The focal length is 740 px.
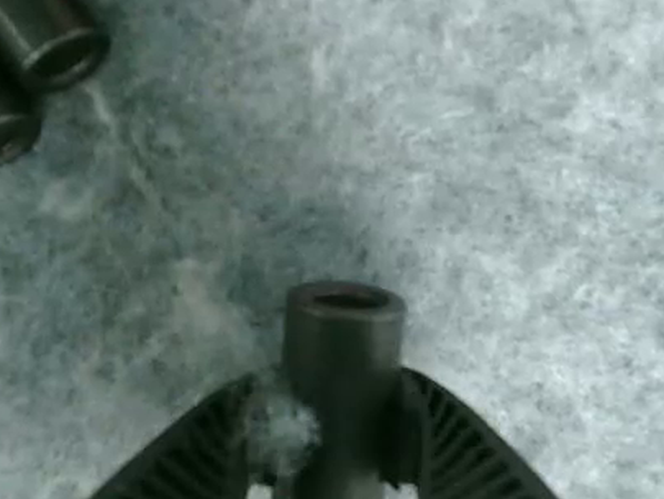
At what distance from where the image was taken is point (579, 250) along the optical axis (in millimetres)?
138

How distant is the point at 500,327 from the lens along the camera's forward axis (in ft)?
0.452

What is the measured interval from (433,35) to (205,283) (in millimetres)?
64

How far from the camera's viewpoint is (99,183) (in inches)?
5.50

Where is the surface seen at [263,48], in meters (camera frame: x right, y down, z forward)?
(-0.013, -0.038, 0.141)

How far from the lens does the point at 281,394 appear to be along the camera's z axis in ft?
0.369

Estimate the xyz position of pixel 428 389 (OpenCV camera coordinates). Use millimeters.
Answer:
(15, 22, 116)

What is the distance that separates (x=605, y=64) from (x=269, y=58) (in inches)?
2.55

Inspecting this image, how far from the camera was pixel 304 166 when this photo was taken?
140 mm

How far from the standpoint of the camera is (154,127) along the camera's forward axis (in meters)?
0.140

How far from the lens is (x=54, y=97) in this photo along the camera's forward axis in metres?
0.141

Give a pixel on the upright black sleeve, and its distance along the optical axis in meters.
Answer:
[341, 399], 0.110 meters

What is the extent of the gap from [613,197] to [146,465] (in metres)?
0.096

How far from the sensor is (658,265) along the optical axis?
13.8 cm
